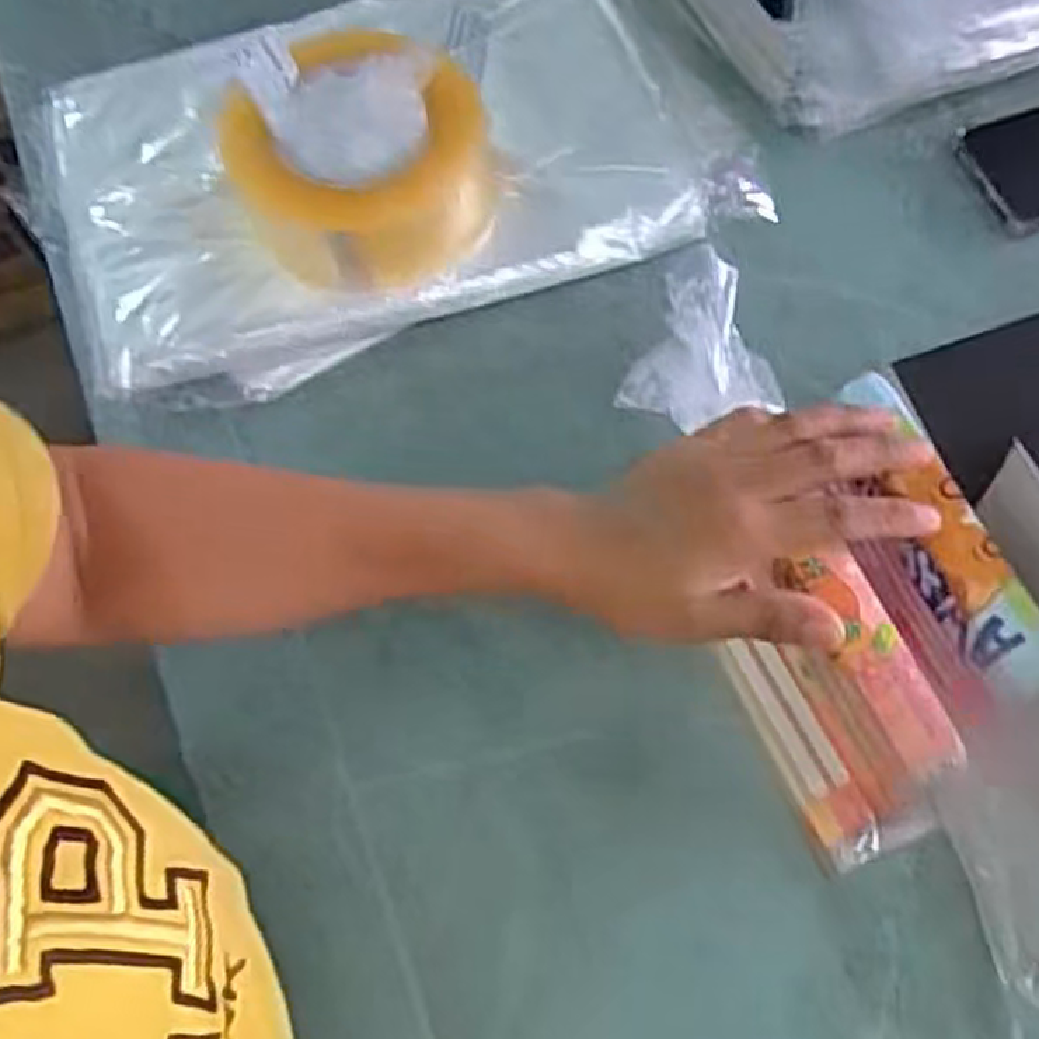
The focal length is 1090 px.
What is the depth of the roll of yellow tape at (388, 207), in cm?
58.4
